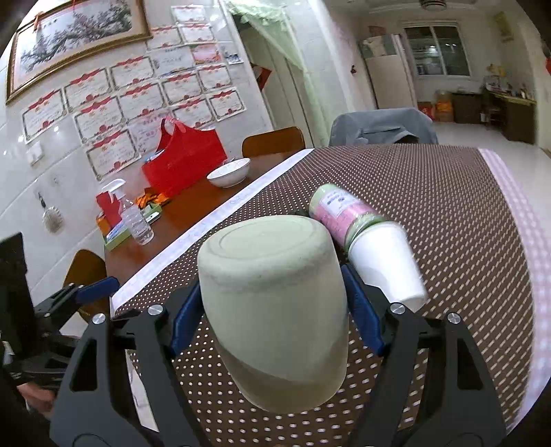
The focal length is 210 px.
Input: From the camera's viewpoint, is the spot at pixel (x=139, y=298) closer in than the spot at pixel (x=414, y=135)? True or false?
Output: true
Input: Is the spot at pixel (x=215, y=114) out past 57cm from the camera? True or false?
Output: true
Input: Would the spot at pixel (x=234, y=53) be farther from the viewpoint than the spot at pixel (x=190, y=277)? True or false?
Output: true
